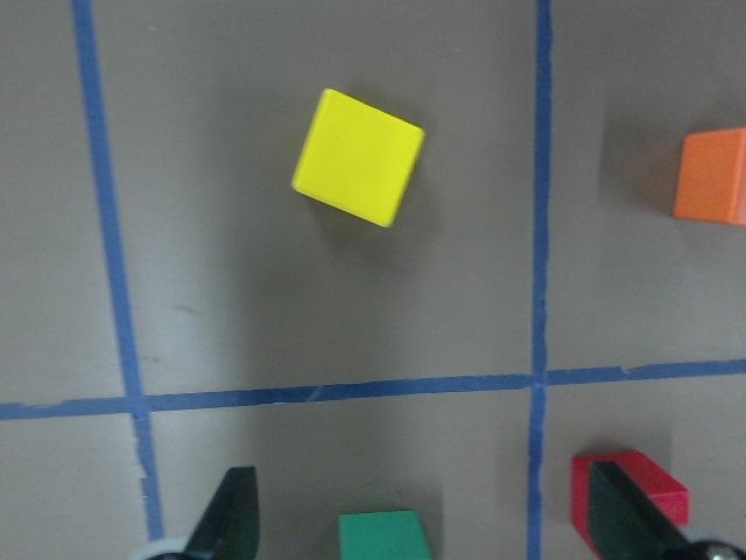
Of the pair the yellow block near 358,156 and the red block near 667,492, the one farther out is the red block.
